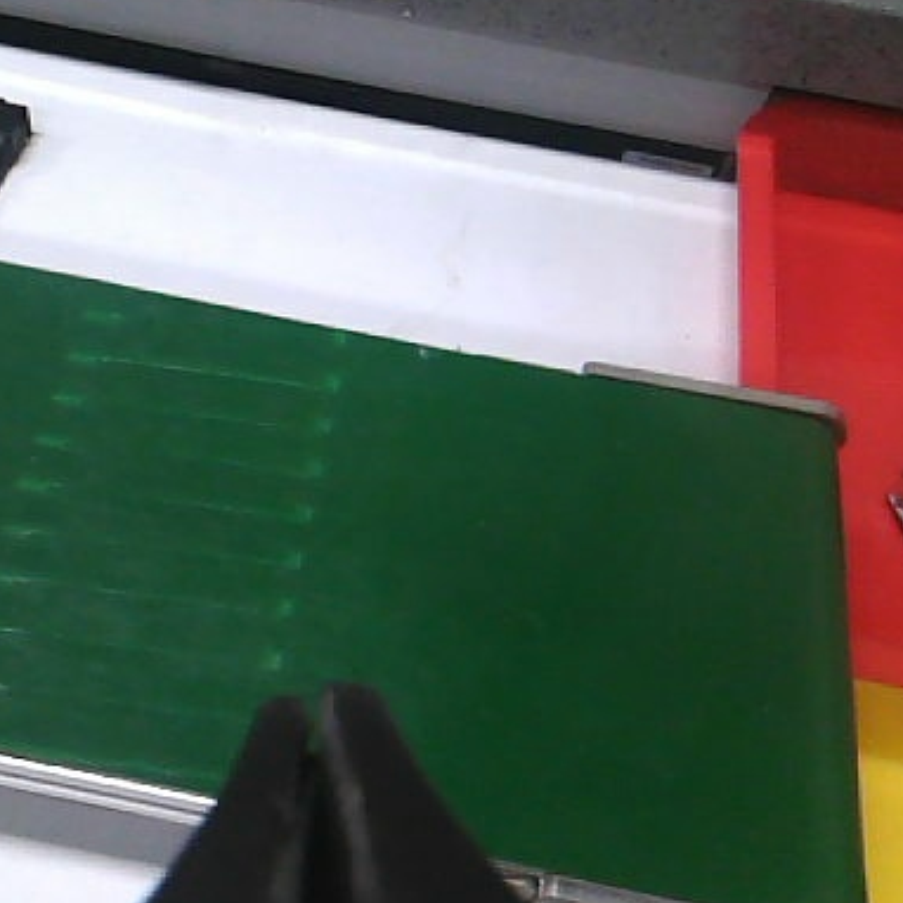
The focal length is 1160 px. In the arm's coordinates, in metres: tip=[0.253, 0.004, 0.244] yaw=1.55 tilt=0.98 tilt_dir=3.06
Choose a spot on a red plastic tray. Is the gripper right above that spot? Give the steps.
Red plastic tray: pixel (882, 329)
Going straight down, the gripper lands: below the picture
Gap right in the picture ~ 0.237 m
Gap up in the picture ~ 0.264 m
Picture right, in the arm's axes = (cos(yaw), sin(yaw)) = (cos(1.55), sin(1.55)) = (0.021, 1.000)
Picture up, in the arm's axes = (-sin(yaw), cos(yaw)) = (-1.000, 0.021)
Move = gap right * picture right + gap up * picture up = 0.237 * (0.021, 1.000) + 0.264 * (-1.000, 0.021) = (-0.259, 0.243) m
Goal = tip + move = (0.253, 0.004) + (-0.259, 0.243) = (-0.006, 0.247) m
Length of the move = sqrt((-0.259)**2 + 0.243**2) = 0.355 m
Lined up (within 0.02 m)? 0.355 >= 0.02, so no
